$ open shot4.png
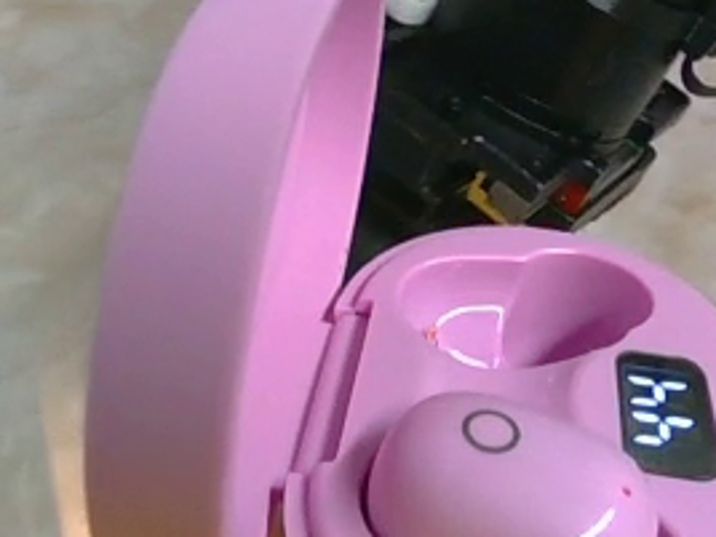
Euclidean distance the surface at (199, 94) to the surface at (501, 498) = 3 cm.
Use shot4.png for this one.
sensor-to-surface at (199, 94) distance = 6 cm.
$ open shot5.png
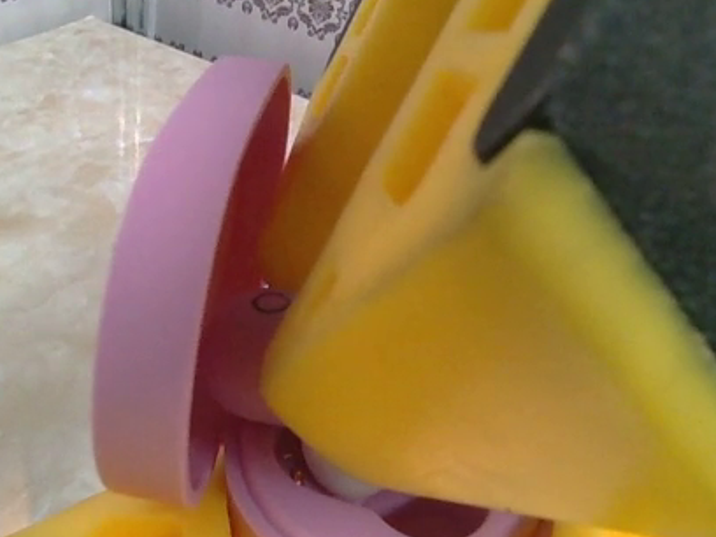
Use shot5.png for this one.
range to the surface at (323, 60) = 77 cm.
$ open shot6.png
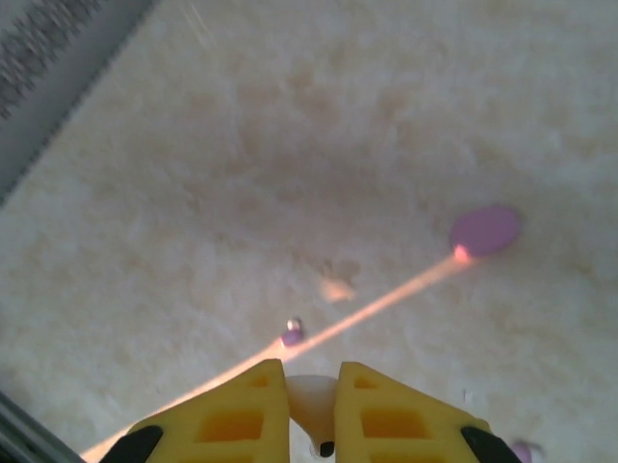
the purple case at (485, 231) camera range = 35 cm.
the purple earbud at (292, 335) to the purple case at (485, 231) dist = 20 cm.
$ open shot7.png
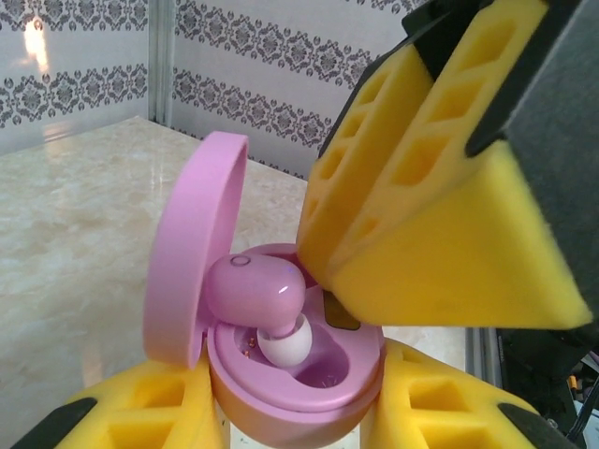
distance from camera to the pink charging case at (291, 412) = 7 cm.
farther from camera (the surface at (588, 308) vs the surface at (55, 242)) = The surface at (55, 242).
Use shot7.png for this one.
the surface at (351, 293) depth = 7 cm.
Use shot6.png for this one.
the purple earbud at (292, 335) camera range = 37 cm.
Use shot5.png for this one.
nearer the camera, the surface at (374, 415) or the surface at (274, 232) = The surface at (374, 415).
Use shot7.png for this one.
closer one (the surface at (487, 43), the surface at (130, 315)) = The surface at (487, 43).
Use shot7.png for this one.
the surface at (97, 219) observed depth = 48 cm.
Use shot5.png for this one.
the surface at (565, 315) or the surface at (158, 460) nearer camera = The surface at (565, 315).
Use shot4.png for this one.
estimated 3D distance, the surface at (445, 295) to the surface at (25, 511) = 26 cm.
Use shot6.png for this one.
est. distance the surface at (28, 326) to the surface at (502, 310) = 53 cm.
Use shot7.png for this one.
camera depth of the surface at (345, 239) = 7 cm.
